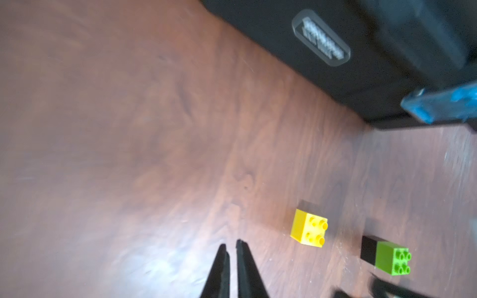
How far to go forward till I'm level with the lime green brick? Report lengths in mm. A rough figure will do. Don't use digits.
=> Sixty-seven millimetres.
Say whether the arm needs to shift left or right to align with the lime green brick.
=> Right.
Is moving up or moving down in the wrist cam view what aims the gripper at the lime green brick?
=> Down.
